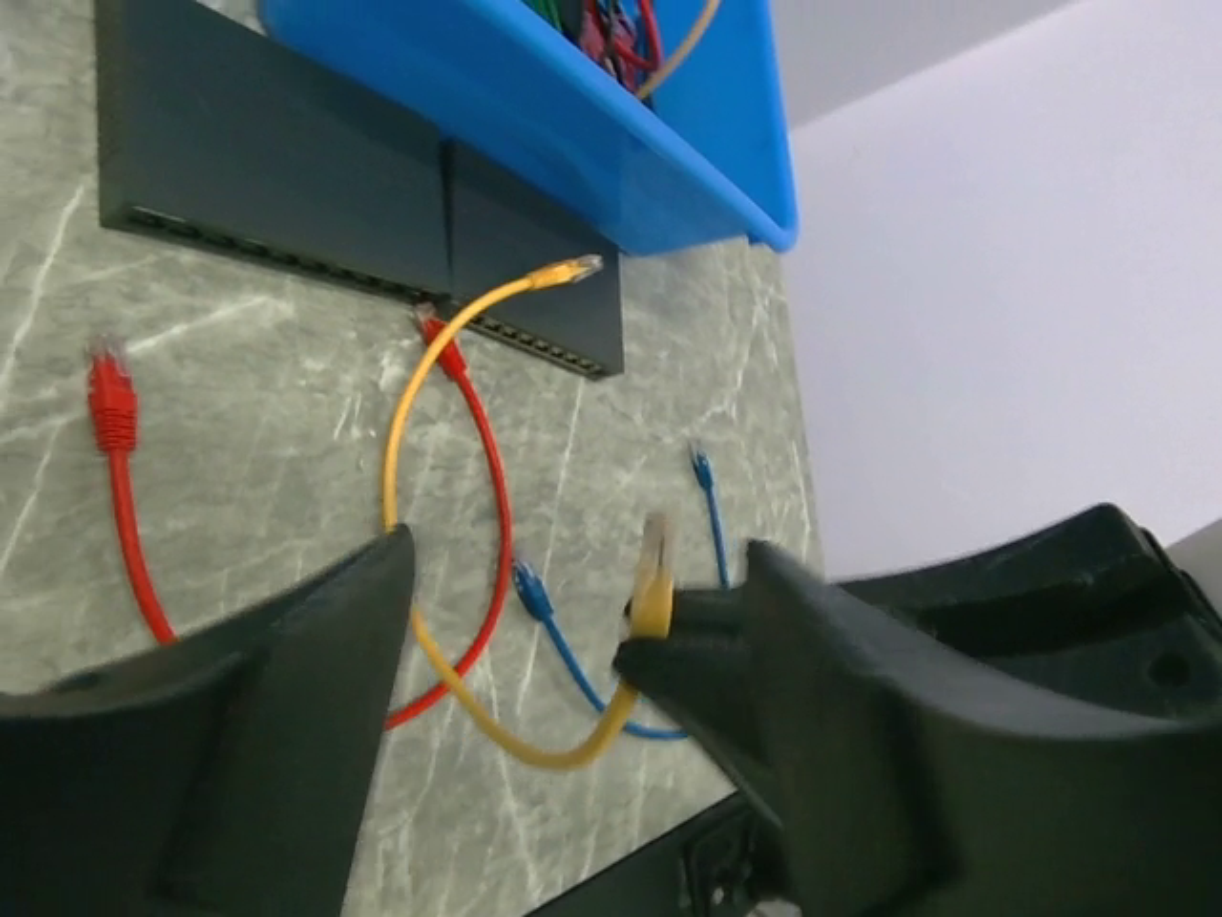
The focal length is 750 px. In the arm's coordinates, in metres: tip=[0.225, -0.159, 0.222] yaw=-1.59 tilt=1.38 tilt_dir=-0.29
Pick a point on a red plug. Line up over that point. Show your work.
Red plug: pixel (111, 392)
Spot straight below the gripper: (115, 628)
Offset right in the picture ≈ -0.025 m
Offset up in the picture ≈ 0.082 m
Picture right, in the arm's axes = (cos(yaw), sin(yaw)) = (cos(-1.59), sin(-1.59)) = (-0.019, -1.000)
Picture up, in the arm's axes = (-sin(yaw), cos(yaw)) = (1.000, -0.019)
Move = offset right * picture right + offset up * picture up = -0.025 * (-0.019, -1.000) + 0.082 * (1.000, -0.019) = (0.082, 0.023) m
Goal = tip + move = (0.225, -0.159) + (0.082, 0.023) = (0.307, -0.136) m
Length of the move = sqrt(0.082^2 + 0.023^2) = 0.085 m
Lined up to begin with (within 0.02 m)? 0.085 >= 0.02, so no
